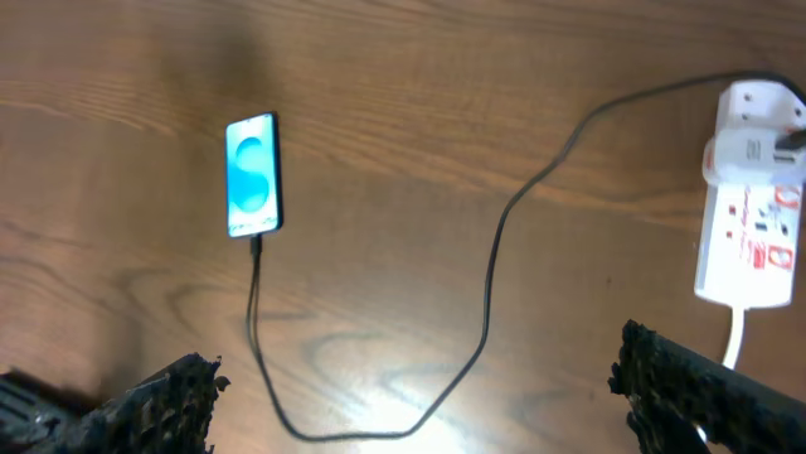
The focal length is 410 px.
The lateral offset of the socket located at (756,201) from the gripper fingertips is 0.312 m right.
Depth-wise, along the approach, the socket located at (756,201) lies in front of the fingers by 0.263 m.
